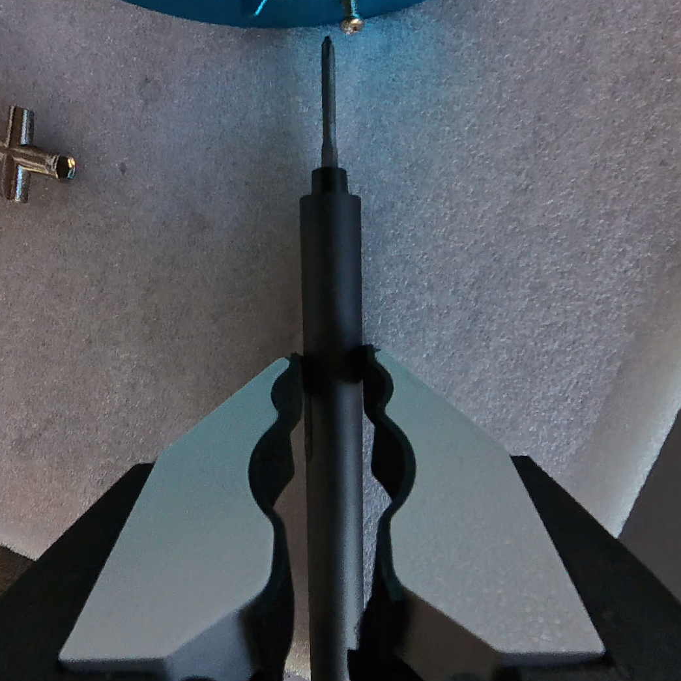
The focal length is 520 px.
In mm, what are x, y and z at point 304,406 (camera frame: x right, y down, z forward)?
(-10, 20, 144)

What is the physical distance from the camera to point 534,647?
0.198 ft

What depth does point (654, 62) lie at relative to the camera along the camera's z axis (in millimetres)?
140

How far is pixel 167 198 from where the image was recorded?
163 millimetres

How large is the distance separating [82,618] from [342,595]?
0.296 ft

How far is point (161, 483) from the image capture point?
87mm

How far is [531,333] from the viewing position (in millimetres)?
147

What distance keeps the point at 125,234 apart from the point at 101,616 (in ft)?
0.416

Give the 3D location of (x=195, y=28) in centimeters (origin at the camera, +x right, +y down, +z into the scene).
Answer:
(-4.1, -8.5, 16.0)

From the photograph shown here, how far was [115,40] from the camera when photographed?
164 mm

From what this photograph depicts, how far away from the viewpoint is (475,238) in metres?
0.149

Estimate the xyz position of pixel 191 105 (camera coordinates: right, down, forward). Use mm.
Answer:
(-43, -66, 161)

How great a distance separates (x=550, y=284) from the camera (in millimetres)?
146

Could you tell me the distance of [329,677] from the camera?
138 mm
